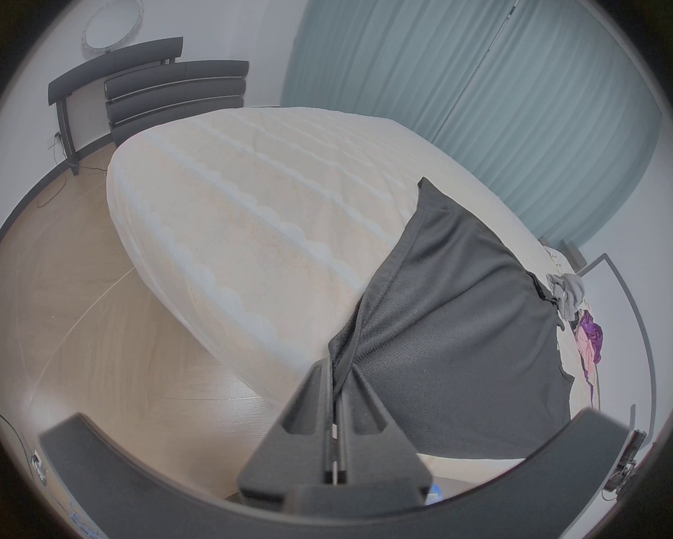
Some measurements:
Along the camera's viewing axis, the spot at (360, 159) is 29.2 centimetres out.
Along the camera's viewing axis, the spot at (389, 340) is 12.6 centimetres out.
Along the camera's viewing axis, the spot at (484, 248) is 26.6 centimetres out.
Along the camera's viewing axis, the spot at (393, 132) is 64.9 centimetres out.
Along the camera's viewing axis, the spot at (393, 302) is 13.8 centimetres out.
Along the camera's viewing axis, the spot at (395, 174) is 30.9 centimetres out.
